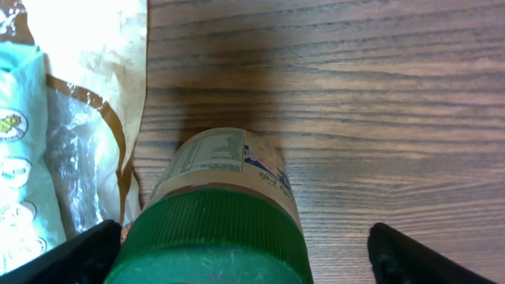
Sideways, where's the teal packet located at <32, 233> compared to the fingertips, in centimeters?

Left by 9.6 cm.

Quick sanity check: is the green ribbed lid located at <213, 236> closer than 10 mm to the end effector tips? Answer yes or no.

No.

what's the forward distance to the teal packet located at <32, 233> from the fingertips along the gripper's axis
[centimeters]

1.2 cm.

